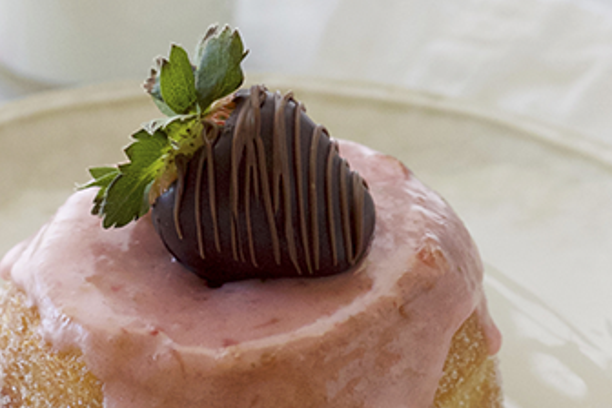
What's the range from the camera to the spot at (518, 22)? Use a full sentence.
Looking through the camera, the spot at (518, 22) is about 26.4 inches away.

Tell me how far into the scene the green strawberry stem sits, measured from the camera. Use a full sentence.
The distance from the camera to the green strawberry stem is 20.0 inches.

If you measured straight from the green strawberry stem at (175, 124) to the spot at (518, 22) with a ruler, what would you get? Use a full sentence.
The direct distance between the green strawberry stem at (175, 124) and the spot at (518, 22) works out to 7.0 inches.

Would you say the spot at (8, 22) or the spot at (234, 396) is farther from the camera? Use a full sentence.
Between the spot at (8, 22) and the spot at (234, 396), the greater distance from the camera belongs to the spot at (8, 22).

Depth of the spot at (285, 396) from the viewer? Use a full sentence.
The range from the camera to the spot at (285, 396) is 19.7 inches.

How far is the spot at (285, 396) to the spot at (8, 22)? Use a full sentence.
Taking depth into account, the spot at (285, 396) and the spot at (8, 22) are 7.0 inches apart.

